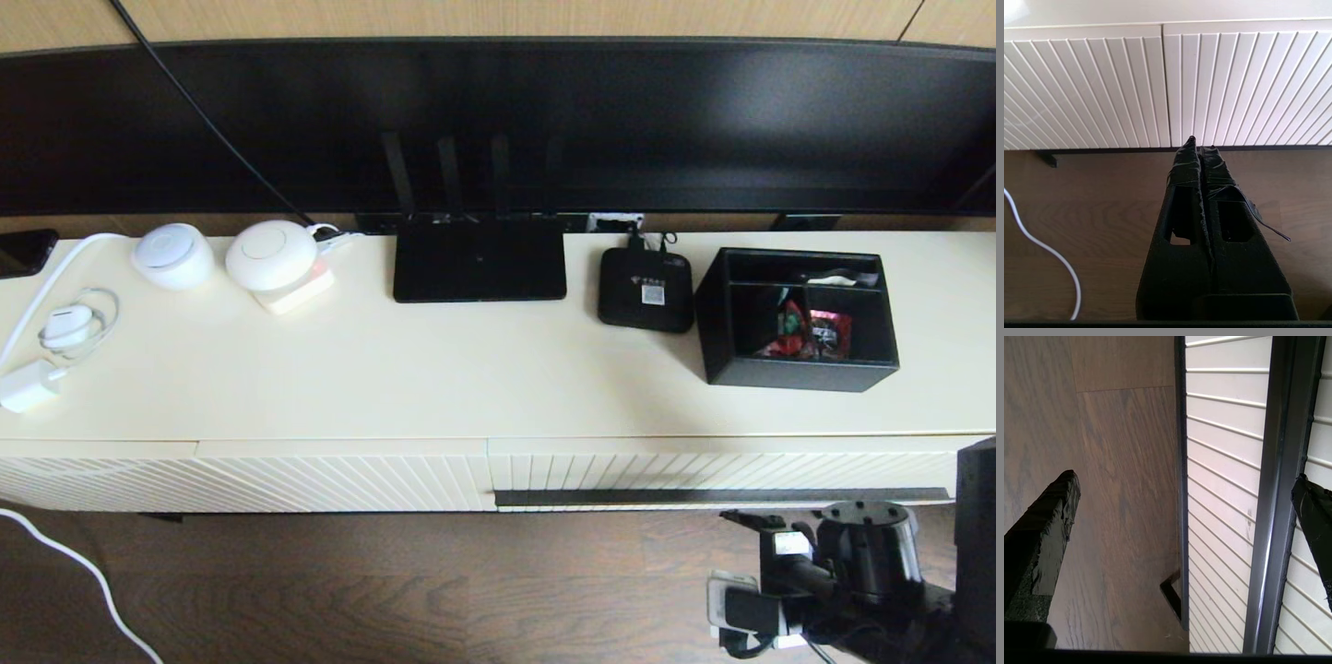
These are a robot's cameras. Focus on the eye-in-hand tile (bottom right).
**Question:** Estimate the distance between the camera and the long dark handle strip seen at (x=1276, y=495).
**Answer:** 0.174 meters

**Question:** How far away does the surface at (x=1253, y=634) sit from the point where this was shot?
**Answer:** 0.227 meters

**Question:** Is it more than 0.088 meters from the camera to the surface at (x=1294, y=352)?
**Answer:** Yes

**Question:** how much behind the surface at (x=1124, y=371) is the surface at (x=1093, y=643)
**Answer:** 0.144 meters

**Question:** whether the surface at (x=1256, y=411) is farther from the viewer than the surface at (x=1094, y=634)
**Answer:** No

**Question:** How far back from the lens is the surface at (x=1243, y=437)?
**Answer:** 0.211 meters

